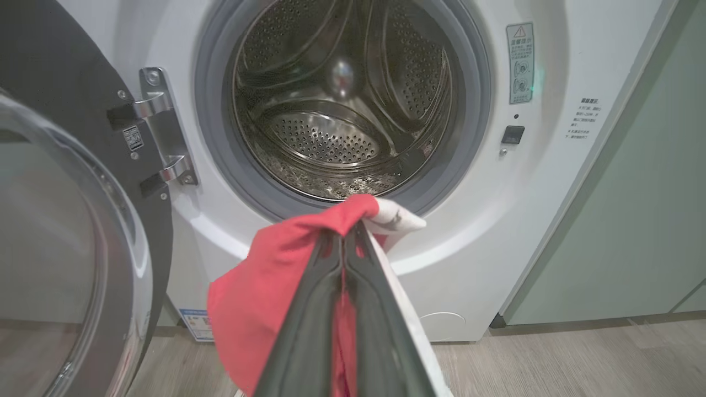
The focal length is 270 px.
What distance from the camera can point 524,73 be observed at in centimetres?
28.7

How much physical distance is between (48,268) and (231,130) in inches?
8.32

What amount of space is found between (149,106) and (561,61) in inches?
16.80

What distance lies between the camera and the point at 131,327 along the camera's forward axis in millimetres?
193

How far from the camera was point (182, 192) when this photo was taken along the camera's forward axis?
36.3 cm

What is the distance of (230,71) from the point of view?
0.288m

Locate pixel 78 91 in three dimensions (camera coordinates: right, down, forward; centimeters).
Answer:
(-21.2, -7.7, 20.3)

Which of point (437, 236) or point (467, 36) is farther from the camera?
point (437, 236)

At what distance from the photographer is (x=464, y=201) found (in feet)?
1.260

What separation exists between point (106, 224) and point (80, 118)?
8.7 centimetres

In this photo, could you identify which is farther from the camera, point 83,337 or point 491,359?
point 491,359

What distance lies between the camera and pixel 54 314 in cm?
20.7

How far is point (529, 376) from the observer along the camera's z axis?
0.546m

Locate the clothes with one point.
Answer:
(253, 293)

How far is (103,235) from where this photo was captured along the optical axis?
0.692 feet

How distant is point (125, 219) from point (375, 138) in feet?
2.008

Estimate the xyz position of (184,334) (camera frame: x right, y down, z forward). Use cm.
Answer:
(-37.9, 33.1, 61.2)

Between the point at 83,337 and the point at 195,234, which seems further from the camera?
the point at 195,234
